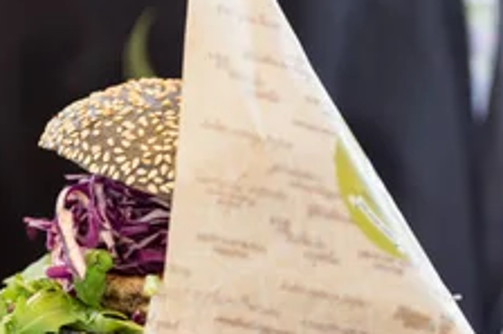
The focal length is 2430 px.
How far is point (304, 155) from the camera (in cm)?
82.4
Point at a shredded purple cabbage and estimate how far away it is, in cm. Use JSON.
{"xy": [104, 229], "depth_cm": 95.1}
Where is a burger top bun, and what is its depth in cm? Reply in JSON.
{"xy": [122, 133], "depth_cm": 91.1}
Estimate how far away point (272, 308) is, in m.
0.842
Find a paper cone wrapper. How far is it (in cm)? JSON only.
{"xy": [279, 256], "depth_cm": 83.4}
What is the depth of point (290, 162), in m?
0.822
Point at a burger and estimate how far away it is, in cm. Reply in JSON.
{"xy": [90, 245], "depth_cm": 95.5}
